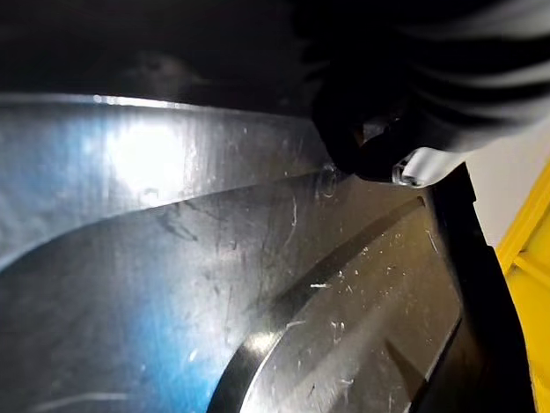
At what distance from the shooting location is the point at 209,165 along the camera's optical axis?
0.07 m

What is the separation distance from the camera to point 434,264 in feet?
0.53

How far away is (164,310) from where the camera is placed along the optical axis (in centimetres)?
5.2

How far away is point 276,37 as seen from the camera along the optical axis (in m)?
0.07

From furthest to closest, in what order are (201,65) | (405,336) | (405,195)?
(405,195), (405,336), (201,65)

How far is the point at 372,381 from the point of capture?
98mm

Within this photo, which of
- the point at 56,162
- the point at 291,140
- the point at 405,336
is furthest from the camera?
the point at 405,336

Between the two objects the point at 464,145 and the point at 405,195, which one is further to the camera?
the point at 405,195

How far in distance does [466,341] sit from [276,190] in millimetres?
179

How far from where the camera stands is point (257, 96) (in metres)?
0.08

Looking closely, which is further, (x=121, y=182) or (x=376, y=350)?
(x=376, y=350)

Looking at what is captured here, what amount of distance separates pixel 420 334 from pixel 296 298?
0.268 feet

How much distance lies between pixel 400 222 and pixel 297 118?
0.09 metres

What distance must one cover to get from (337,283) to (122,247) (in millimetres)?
79

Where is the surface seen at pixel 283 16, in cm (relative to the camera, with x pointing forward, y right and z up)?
(6.1, 0.2, 4.3)

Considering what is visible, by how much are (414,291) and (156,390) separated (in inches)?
4.96

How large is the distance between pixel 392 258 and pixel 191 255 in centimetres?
10.9

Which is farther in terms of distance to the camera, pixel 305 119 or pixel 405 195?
pixel 405 195

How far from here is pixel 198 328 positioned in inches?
2.21

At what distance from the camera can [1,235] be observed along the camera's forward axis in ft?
0.12

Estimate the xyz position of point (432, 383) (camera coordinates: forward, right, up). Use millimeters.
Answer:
(132, 81, -91)

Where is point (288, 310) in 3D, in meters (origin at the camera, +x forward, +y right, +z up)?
(0.078, 0.004, -0.031)

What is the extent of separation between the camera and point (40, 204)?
3.9 cm
